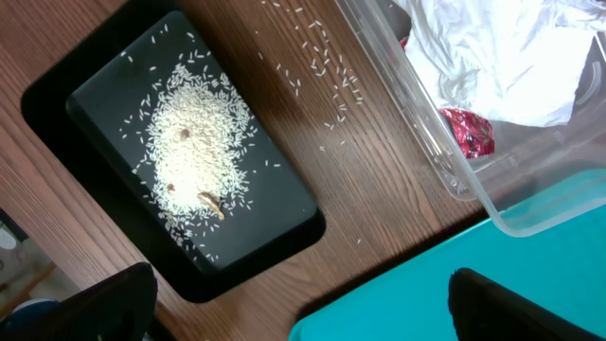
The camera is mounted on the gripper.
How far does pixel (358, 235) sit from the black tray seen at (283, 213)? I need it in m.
~0.088 m
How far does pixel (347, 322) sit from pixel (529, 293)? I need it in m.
~0.216 m
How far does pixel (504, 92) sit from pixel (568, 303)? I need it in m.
~0.289 m
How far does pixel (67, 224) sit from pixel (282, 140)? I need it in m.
~0.277 m
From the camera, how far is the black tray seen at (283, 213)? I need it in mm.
~341 mm
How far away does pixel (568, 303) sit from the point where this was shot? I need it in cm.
~35.7 cm
